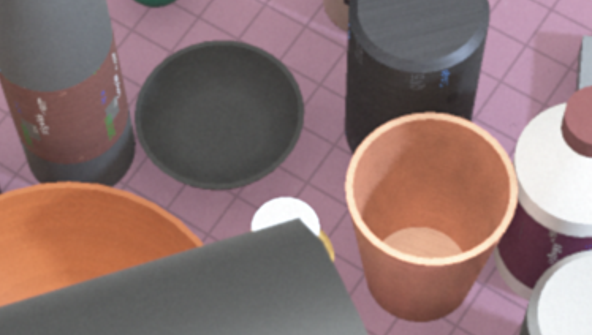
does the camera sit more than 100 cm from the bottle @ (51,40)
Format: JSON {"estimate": false}
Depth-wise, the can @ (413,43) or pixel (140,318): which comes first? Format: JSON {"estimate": "pixel (140,318)"}
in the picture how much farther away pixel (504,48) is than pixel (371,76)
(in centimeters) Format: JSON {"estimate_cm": 12}
